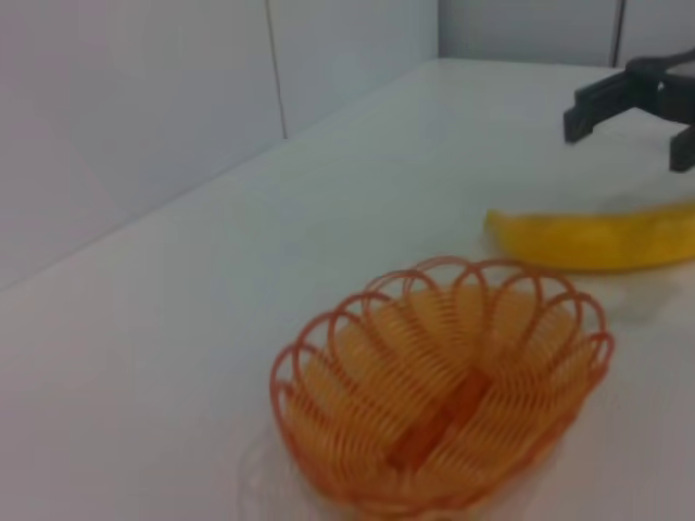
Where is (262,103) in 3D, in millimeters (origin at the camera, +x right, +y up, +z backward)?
(-80, 165, -684)

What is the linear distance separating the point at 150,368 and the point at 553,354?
22.8cm

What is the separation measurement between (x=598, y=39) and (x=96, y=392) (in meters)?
0.767

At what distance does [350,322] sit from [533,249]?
169mm

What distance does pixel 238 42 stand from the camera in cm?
63.6

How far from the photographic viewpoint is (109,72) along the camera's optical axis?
52.6 cm

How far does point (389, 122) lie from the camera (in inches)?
29.85

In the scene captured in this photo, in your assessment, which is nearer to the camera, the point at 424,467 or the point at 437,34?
the point at 424,467

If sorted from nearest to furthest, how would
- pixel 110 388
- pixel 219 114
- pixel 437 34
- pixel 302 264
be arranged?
1. pixel 110 388
2. pixel 302 264
3. pixel 219 114
4. pixel 437 34

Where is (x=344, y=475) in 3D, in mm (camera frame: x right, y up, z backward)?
(2, -93, -291)

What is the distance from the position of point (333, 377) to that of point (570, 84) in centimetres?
63.1

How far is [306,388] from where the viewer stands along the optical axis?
0.999 ft

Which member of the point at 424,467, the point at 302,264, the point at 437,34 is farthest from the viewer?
the point at 437,34

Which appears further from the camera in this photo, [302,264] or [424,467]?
[302,264]

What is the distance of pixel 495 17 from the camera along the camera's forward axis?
0.924 m

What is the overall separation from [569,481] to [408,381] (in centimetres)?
8.4

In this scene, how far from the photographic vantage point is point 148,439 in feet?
1.122

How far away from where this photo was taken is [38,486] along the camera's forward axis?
0.321 meters

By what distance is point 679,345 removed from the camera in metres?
0.363

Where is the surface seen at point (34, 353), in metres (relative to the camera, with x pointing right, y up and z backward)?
(-0.193, -0.057, -0.421)

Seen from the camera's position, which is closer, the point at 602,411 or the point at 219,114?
the point at 602,411

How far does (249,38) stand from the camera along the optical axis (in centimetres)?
64.5

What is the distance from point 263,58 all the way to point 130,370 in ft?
1.277
